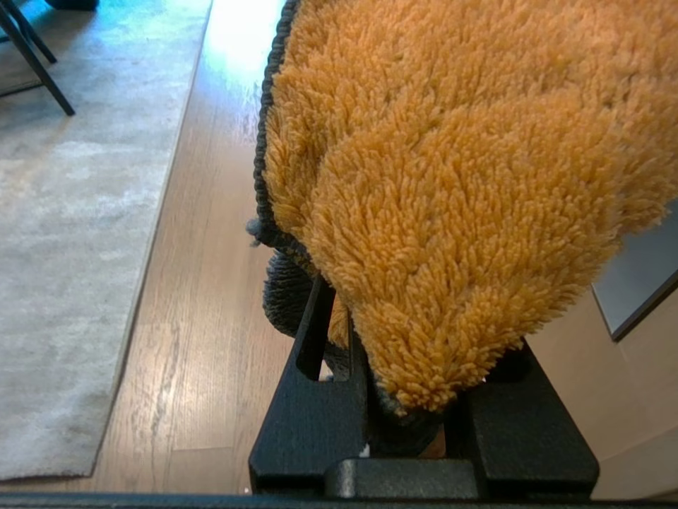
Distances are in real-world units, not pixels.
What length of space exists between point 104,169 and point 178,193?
0.271 m

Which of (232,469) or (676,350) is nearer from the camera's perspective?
(676,350)

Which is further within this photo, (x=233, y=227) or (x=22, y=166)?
(x=22, y=166)

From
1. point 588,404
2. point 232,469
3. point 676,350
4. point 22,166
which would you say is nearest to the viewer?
point 676,350

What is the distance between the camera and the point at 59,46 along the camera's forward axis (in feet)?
6.069

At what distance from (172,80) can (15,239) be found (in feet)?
2.568

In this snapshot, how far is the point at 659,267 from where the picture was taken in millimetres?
680

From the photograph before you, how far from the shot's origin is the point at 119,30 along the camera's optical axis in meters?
1.904

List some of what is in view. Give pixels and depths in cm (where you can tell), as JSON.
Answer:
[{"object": "fluffy orange cloth", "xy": [471, 177]}, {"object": "floor", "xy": [205, 317], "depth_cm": 112.4}]

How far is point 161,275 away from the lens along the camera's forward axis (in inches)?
47.23

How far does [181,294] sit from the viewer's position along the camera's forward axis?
116.6 centimetres

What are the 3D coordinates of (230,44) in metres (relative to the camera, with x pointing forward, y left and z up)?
(1.827, 0.437, 0.844)

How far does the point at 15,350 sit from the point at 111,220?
0.412 m

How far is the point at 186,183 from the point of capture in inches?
54.76

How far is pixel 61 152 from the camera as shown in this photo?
148.3cm

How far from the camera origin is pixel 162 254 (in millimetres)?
1239

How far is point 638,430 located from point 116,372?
40.17 inches

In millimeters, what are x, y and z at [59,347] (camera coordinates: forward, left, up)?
(1086, 660, -219)
